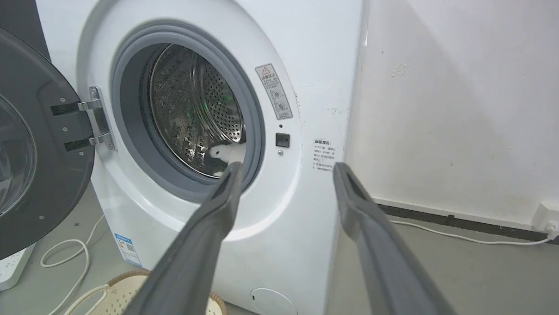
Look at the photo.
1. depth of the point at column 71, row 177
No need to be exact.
46 cm
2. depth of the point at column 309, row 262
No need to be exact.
42 cm
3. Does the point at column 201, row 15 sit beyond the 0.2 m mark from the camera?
yes
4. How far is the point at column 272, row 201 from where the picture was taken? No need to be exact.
41 cm
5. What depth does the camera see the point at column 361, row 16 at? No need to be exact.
24 cm
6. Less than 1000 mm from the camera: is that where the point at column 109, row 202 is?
yes
